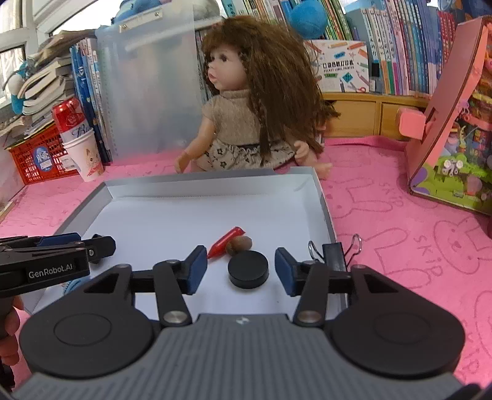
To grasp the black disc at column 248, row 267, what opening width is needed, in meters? It's about 0.03 m across.
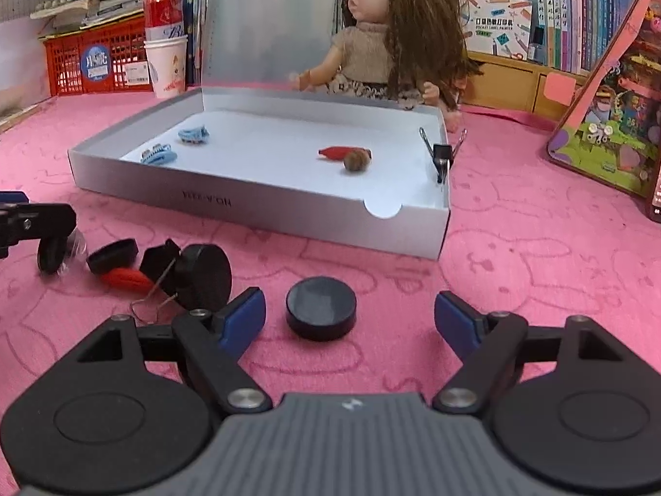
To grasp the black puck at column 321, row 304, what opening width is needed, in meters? It's about 0.03 m across.
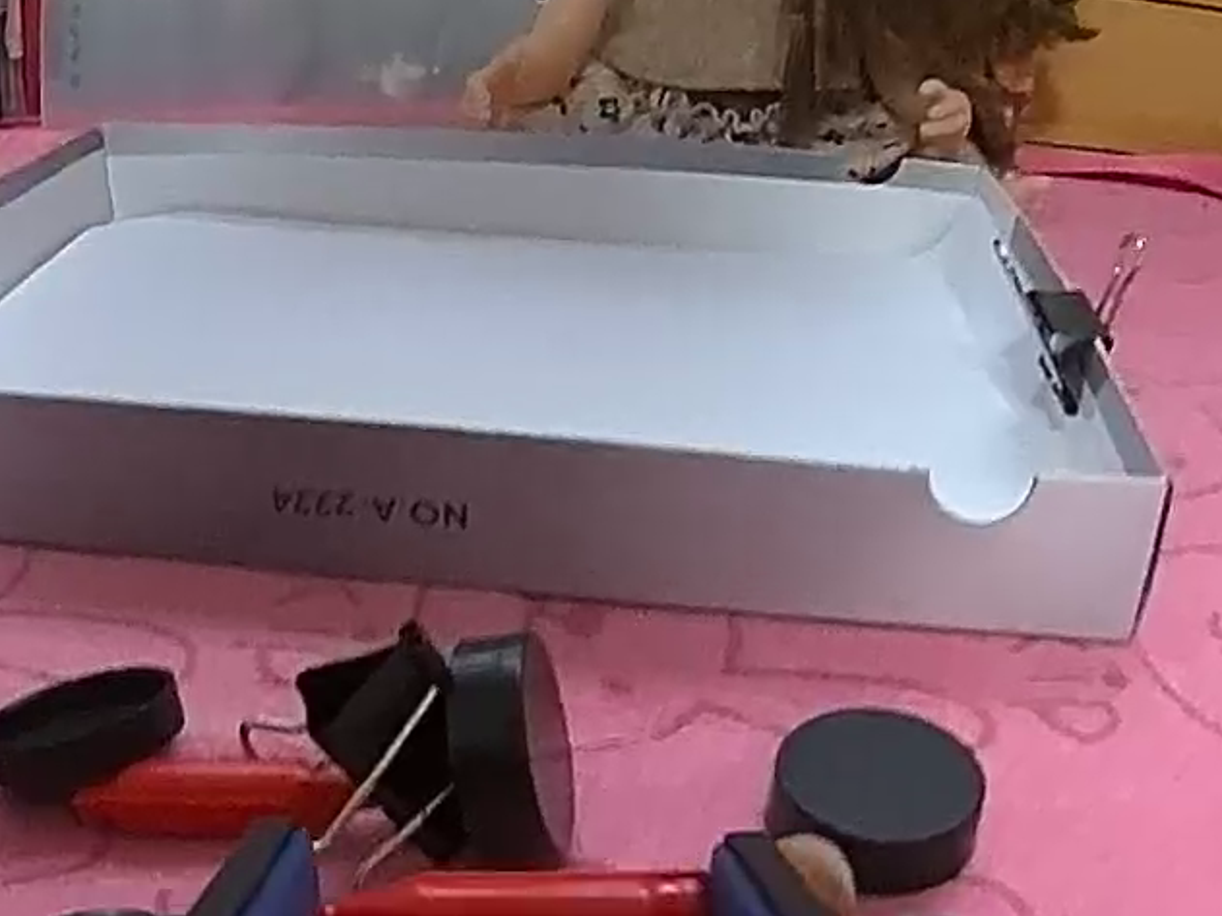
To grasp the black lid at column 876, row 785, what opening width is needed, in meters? It's about 0.03 m across.
